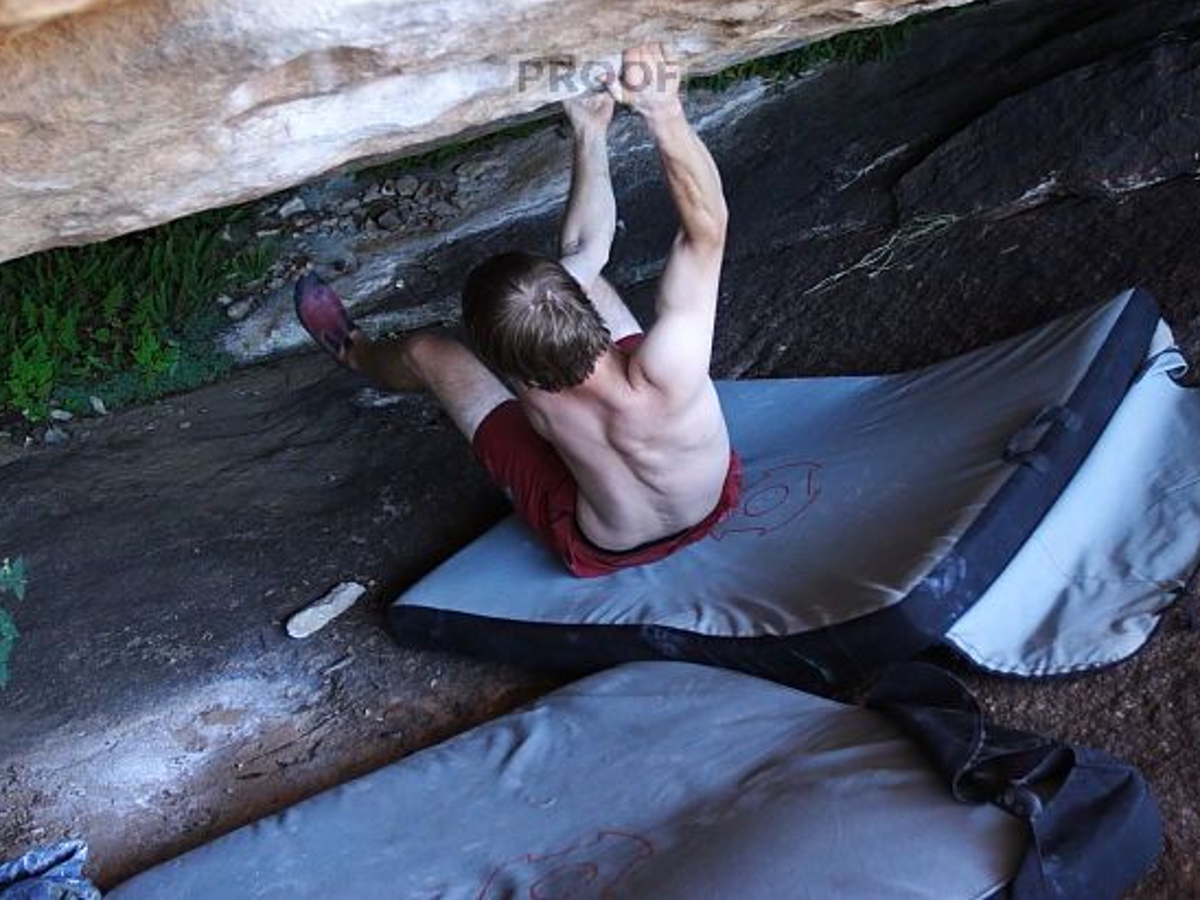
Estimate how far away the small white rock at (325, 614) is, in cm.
411.3
